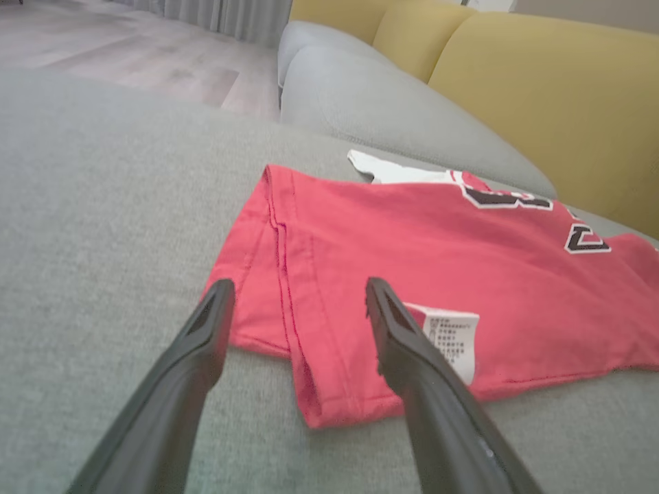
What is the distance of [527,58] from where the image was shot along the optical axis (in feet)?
3.319

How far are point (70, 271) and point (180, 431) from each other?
121mm

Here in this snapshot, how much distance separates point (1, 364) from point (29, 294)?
32mm

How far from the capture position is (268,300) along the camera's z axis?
0.167 m

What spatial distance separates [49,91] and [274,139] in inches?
8.12

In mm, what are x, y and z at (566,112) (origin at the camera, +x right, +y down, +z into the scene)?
(557, -318, 840)

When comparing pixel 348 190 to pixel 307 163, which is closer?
pixel 348 190

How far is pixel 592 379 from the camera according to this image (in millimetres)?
204

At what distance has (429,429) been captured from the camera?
0.068 meters

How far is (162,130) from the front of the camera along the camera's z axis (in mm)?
273

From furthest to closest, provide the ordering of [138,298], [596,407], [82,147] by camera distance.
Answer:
1. [82,147]
2. [596,407]
3. [138,298]

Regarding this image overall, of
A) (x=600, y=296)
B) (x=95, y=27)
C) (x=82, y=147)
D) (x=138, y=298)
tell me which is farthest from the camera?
(x=95, y=27)

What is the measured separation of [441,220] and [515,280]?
6.5 centimetres

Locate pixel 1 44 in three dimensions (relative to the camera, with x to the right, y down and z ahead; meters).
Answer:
(-1.433, -0.899, 1.315)

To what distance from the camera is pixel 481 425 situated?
63mm

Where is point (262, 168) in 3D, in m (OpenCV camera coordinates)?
(-0.054, -0.063, 0.269)

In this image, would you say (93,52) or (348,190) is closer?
(348,190)

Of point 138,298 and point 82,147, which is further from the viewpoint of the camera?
point 82,147

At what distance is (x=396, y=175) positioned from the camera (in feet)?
1.088

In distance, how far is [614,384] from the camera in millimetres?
207

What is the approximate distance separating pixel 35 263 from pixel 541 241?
31.3 cm

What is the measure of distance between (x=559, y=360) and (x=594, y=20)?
1482mm

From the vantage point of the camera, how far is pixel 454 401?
0.224 ft
